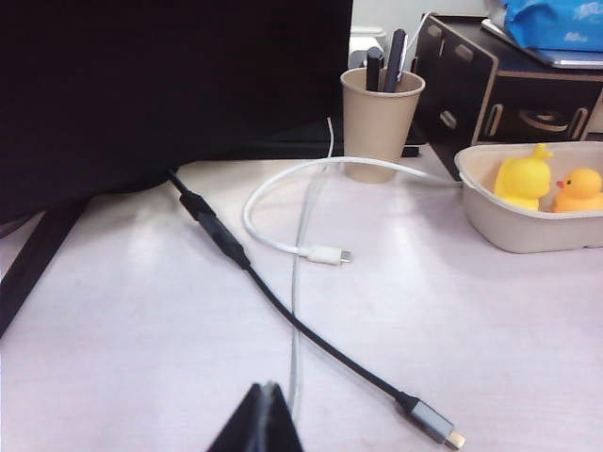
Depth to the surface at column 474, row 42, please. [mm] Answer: approx. 383 mm
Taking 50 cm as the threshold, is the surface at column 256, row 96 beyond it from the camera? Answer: no
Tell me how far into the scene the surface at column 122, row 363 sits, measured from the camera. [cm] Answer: approx. 24.4 cm
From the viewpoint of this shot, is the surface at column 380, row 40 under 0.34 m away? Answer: no
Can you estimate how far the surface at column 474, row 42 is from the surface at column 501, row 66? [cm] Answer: approx. 4.2 cm
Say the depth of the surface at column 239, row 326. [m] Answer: approx. 0.267 m
